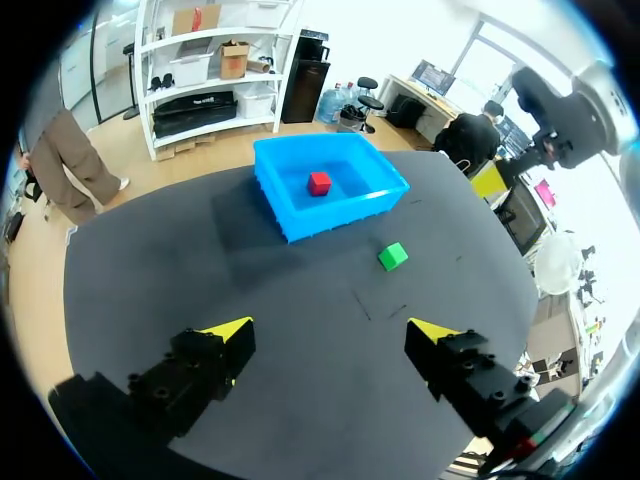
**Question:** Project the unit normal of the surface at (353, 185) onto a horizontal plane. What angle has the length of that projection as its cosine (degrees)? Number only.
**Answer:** 89

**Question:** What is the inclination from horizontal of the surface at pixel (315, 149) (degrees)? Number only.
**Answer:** 85

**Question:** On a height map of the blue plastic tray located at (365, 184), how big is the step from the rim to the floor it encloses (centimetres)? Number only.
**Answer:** 6.8

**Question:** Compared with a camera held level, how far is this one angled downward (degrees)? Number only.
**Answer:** 55

